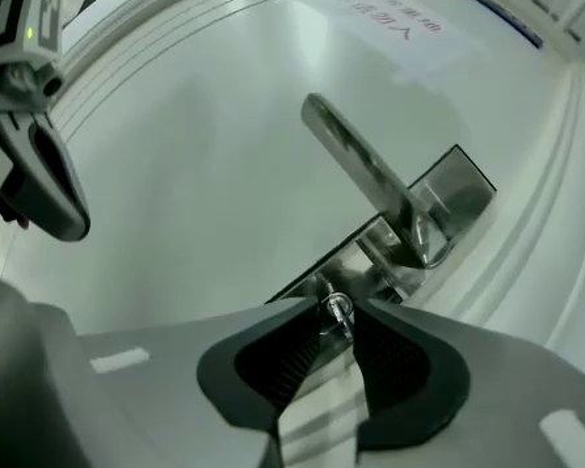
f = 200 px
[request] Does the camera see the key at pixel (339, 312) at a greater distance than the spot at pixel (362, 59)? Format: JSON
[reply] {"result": false}
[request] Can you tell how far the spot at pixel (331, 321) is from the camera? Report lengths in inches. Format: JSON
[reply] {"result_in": 6.4}
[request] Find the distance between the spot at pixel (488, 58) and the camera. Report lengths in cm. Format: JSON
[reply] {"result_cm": 15.2}
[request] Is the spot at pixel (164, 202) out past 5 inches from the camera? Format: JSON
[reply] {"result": true}
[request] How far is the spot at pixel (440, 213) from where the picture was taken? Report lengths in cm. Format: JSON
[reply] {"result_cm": 15.7}
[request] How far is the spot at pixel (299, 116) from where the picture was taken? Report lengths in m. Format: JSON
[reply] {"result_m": 0.191}
